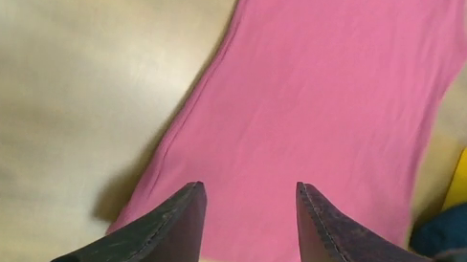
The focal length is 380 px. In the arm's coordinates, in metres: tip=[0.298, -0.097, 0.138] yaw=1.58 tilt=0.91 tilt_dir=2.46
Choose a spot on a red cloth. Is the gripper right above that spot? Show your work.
Red cloth: pixel (345, 46)
Going straight down, the gripper lands at: (130, 139)
Gap right in the image ≈ 0.213 m
Gap up in the image ≈ 0.062 m
Image right, in the arm's axes = (cos(yaw), sin(yaw)) = (cos(1.58), sin(1.58)) = (-0.009, 1.000)
Image up, in the arm's axes = (-sin(yaw), cos(yaw)) = (-1.000, -0.009)
Move = gap right × image right + gap up × image up = 0.213 × (-0.009, 1.000) + 0.062 × (-1.000, -0.009) = (-0.064, 0.212) m
New position = tip + move = (0.298, -0.097) + (-0.064, 0.212) = (0.234, 0.115) m
Length of the move = √((-0.064)² + 0.212²) = 0.221 m
Lined up (within 0.02 m)? 0.221 ≥ 0.02, so no
